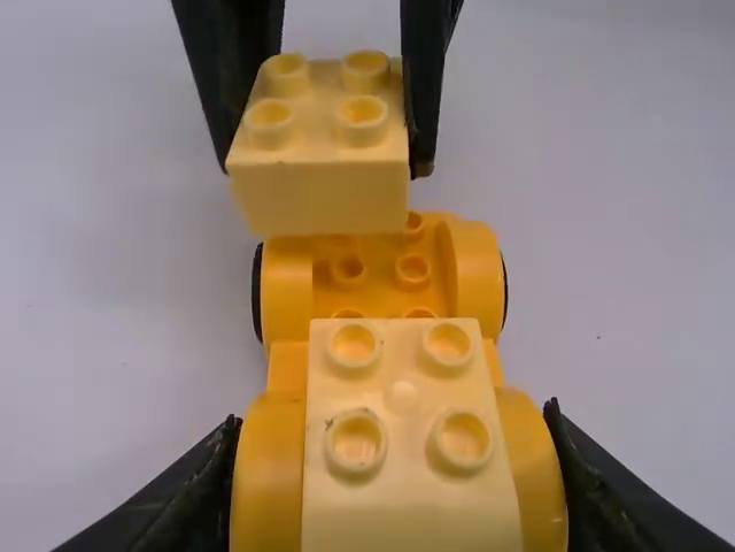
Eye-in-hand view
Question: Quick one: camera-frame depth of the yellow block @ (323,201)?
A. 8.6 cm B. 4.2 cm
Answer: A

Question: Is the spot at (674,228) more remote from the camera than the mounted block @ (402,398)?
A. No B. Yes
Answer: B

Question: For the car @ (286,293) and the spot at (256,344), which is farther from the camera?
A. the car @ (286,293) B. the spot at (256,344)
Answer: B

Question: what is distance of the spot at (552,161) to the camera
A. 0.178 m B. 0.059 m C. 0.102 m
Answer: A

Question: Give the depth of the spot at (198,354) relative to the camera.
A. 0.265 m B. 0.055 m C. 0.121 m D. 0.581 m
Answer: C

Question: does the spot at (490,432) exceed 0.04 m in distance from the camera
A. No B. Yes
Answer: B

